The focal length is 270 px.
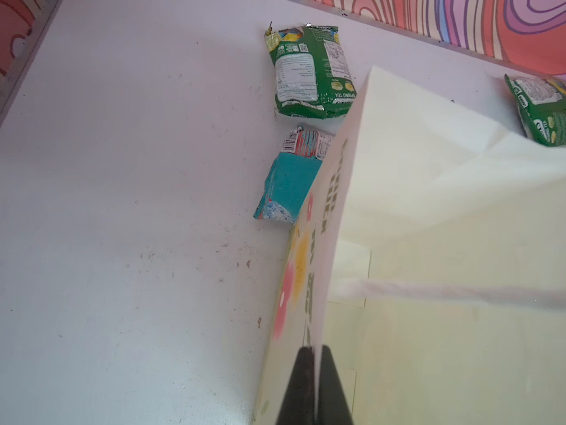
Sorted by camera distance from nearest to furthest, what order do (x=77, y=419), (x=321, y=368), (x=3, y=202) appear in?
(x=321, y=368)
(x=77, y=419)
(x=3, y=202)

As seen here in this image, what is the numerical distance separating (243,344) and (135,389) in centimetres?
11.0

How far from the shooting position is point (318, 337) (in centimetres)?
8.5

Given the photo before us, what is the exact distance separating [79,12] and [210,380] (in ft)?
1.560

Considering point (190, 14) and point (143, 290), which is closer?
point (143, 290)

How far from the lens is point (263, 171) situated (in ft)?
1.193

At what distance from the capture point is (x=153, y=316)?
0.306m

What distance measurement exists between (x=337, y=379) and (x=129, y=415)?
11.77 inches

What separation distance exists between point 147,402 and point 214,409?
0.065 meters

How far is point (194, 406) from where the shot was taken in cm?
28.9

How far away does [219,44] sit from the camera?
1.343ft

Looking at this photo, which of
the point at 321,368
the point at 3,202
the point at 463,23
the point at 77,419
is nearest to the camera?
the point at 321,368

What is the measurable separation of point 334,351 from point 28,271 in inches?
13.08

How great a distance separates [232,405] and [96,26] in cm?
48.1

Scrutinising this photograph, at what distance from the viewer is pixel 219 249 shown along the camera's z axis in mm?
331

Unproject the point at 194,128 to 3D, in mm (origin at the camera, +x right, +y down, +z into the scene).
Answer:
(-114, -104, 369)

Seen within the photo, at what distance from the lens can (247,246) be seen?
33.5 centimetres

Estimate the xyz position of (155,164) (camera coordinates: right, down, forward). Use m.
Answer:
(-0.155, -0.056, 0.350)

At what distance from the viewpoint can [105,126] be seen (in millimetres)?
356

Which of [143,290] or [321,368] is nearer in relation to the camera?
[321,368]

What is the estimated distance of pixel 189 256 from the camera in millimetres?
326

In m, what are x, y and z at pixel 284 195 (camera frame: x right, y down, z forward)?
(0.004, -0.018, 0.314)

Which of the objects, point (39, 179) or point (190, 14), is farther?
point (190, 14)
